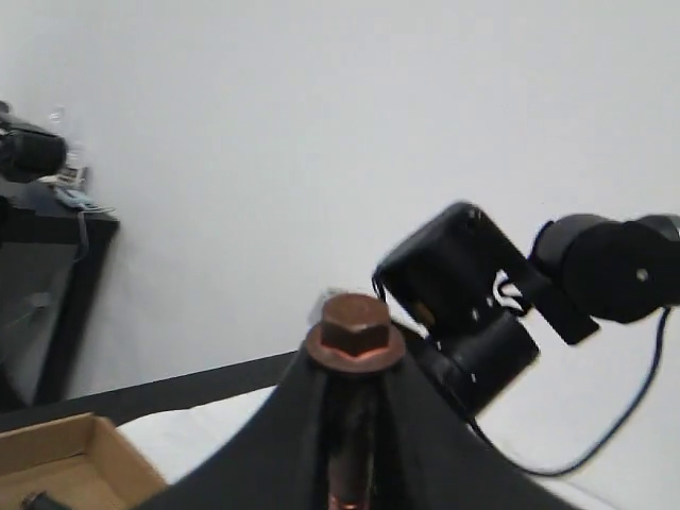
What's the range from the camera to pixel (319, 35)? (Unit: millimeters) Depth: 906 mm.
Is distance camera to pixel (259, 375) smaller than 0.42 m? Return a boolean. false
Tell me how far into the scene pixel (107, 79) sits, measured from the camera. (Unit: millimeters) Roughly 1354 mm.
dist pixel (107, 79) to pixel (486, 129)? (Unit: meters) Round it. ~1.05 m
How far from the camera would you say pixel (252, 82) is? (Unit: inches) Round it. 40 in from the camera.
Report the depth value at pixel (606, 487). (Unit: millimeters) 682 mm, roughly.
